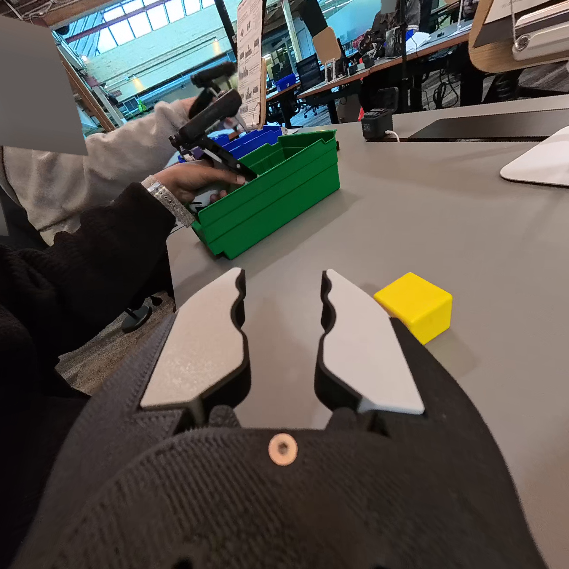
If you stretched a string from the spot at (403,362) straight to the spot at (241,368), how long would it be?
Answer:
5.1 cm
What's the as-the-crow-flies distance from the spot at (559,535) to the spot at (449,418)?
Answer:
13.3 cm
Of the spot at (403,362) and the spot at (6,339), which lies nearer to the camera?
Answer:
The spot at (403,362)
How far back from the lens is the spot at (449,418)?
Answer:
6.1 cm
Would you say the spot at (241,368) lies more than 10 cm from where the camera is? (yes/no)
Answer:
No
